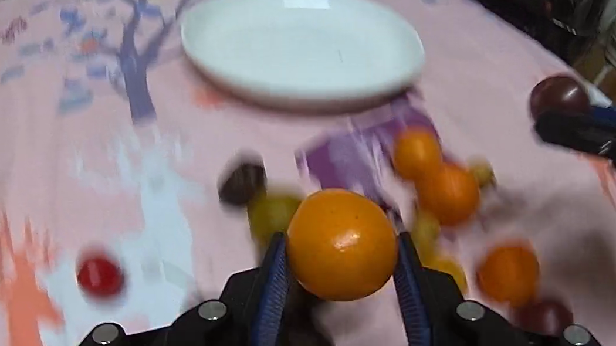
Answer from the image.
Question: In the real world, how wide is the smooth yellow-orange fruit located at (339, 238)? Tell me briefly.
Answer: Around 3.4 centimetres, I'd say.

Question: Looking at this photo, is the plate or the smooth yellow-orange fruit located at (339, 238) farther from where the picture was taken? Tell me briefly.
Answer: The plate is the more distant one.

